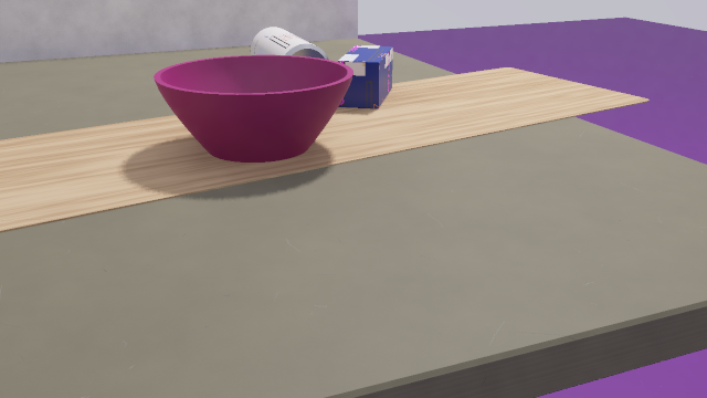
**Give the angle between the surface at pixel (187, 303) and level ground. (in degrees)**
0

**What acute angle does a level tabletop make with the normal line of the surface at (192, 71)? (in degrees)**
20

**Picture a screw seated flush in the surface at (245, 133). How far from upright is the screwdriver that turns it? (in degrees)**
57

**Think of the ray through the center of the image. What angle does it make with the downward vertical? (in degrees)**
69

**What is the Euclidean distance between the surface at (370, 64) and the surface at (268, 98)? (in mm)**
212

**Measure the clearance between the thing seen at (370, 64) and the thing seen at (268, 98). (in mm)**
70

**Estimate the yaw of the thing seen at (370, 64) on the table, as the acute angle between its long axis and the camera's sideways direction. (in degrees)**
79

